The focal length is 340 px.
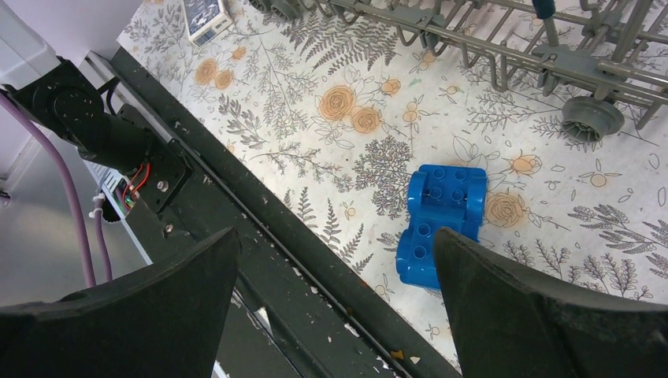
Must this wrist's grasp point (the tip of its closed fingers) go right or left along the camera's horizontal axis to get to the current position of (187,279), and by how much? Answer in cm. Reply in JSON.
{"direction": "left", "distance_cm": 4.3}

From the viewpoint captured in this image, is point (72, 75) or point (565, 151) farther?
point (72, 75)

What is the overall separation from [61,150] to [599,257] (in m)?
0.728

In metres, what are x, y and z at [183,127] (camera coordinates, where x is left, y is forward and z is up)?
(0.206, 0.453, 0.087)

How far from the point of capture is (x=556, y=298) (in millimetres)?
70

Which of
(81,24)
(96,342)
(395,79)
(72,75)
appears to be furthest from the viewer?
(81,24)

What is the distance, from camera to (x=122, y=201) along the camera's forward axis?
458 millimetres

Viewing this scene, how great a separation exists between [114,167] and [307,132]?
0.851 feet

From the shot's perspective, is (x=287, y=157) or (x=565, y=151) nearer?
(x=565, y=151)

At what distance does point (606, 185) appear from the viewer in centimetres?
23.4

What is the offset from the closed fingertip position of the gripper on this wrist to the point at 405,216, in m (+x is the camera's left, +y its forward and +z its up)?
(-0.058, 0.140, -0.002)

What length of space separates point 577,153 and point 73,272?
603 mm

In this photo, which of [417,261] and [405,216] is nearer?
[417,261]

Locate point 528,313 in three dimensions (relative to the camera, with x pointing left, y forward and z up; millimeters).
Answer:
(-42, 74, -27)

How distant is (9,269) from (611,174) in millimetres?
791

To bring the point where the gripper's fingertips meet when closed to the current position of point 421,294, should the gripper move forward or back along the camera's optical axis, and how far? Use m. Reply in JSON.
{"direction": "forward", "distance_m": 0.118}

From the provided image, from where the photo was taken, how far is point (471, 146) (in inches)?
11.05

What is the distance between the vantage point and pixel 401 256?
0.826ft

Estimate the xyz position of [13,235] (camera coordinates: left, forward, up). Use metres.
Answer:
(0.540, 0.563, -0.070)

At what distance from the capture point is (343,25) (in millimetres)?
372

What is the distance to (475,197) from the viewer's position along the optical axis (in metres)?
0.240

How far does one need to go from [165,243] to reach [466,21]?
0.396m

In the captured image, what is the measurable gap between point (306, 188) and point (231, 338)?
6.33 inches

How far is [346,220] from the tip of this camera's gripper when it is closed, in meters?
0.162

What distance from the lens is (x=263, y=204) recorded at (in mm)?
361

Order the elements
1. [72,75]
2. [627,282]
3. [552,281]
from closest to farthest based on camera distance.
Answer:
[552,281], [627,282], [72,75]

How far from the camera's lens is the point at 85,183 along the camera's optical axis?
508 millimetres
